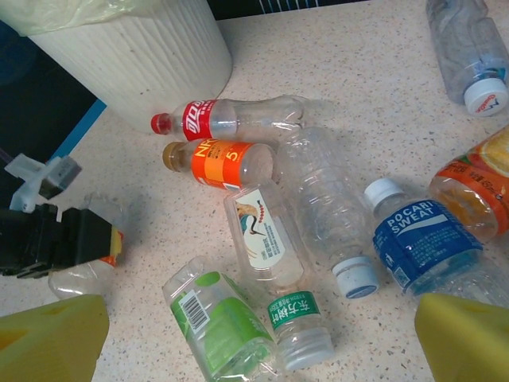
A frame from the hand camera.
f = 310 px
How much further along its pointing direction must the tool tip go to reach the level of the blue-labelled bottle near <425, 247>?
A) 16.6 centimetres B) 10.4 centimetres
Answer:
B
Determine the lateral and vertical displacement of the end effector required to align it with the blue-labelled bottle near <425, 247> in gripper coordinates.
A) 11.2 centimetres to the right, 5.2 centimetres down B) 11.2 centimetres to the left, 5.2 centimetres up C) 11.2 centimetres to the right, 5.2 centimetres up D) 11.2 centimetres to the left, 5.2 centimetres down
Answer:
A
